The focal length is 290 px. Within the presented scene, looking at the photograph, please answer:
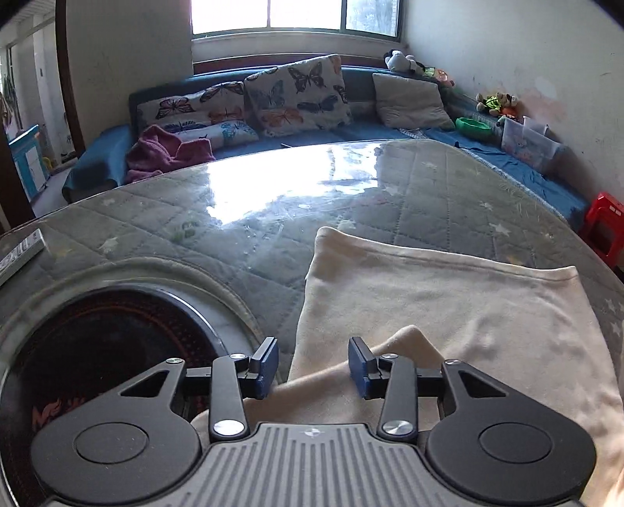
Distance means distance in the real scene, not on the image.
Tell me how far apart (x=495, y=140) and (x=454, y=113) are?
0.451m

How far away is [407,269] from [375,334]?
0.241ft

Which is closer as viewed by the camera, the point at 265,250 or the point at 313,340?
the point at 313,340

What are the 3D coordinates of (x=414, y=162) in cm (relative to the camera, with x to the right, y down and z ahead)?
(15.9, -17.8, 41.6)

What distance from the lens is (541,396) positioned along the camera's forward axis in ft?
0.459

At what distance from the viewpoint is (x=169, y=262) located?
0.239 meters

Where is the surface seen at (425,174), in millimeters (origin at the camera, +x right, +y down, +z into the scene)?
(163, -146, 385)

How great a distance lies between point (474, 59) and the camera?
162.1 cm

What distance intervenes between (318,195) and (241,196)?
0.288 ft

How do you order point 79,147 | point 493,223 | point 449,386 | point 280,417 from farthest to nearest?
1. point 79,147
2. point 493,223
3. point 280,417
4. point 449,386

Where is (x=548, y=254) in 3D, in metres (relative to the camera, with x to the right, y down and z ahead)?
(0.284, -0.024, 0.266)

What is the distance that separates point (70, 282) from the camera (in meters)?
0.217

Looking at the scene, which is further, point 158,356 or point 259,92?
point 259,92

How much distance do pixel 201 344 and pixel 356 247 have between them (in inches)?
5.69

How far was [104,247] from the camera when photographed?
25.3cm

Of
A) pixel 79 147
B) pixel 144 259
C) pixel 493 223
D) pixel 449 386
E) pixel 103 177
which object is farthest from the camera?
pixel 79 147

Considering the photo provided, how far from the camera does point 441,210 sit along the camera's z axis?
313 millimetres

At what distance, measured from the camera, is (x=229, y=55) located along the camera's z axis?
178.3 cm

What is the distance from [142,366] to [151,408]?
136mm

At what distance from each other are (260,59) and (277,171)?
6.552 feet

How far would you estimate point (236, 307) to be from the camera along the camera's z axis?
0.671ft

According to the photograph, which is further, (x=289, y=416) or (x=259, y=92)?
(x=259, y=92)

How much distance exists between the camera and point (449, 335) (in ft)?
0.604
